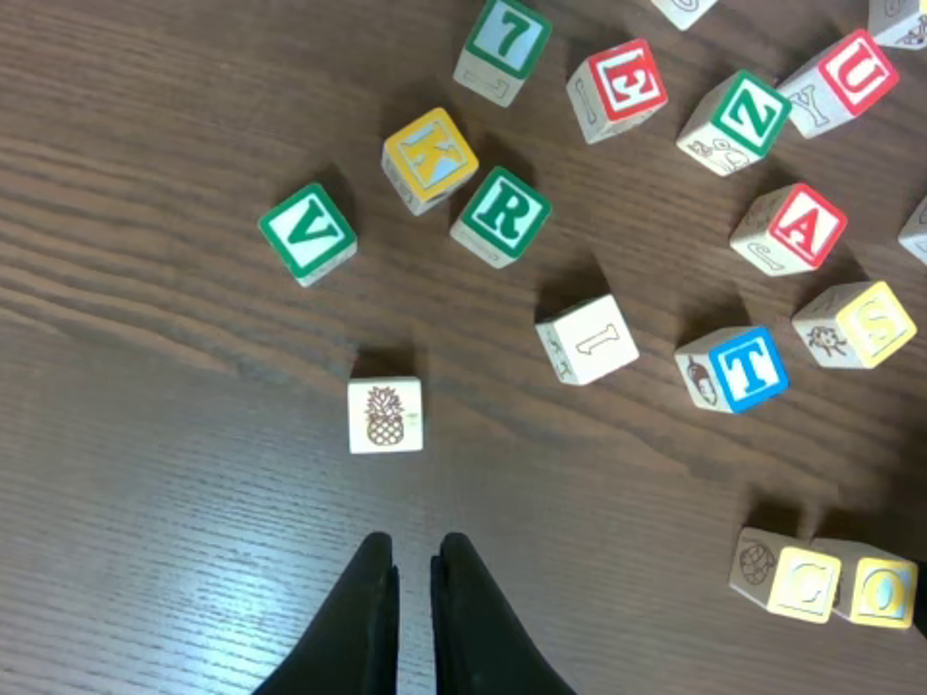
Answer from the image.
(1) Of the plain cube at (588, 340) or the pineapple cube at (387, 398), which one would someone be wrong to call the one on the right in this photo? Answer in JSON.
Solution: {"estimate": "the pineapple cube"}
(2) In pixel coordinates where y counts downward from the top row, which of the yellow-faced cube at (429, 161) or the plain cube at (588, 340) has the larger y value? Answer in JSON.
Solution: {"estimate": "the plain cube"}
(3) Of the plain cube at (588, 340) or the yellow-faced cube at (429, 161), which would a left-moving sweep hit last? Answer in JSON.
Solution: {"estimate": "the yellow-faced cube"}
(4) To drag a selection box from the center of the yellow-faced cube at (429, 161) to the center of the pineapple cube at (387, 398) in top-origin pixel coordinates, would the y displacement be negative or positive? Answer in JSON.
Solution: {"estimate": "positive"}
